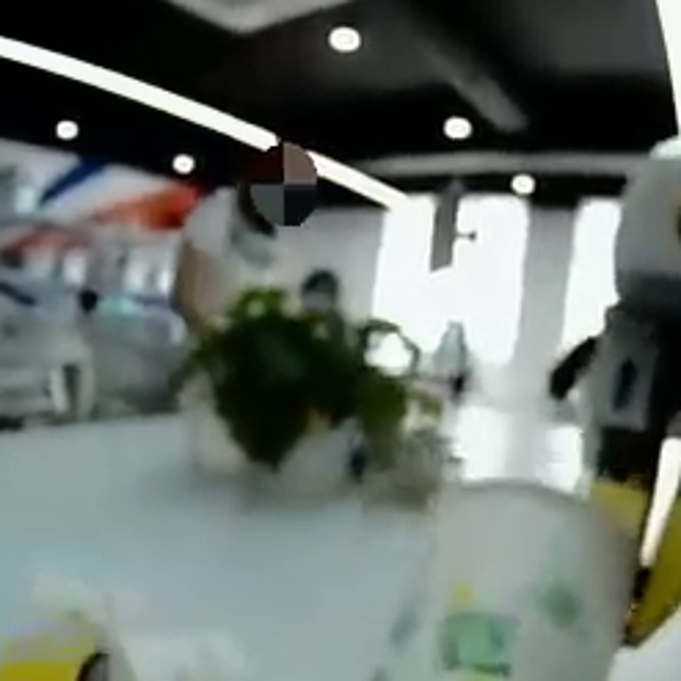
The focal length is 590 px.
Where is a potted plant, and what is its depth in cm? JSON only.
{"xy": [290, 376], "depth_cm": 75.4}
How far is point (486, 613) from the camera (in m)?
0.127
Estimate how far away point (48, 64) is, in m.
2.543
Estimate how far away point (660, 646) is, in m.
0.487
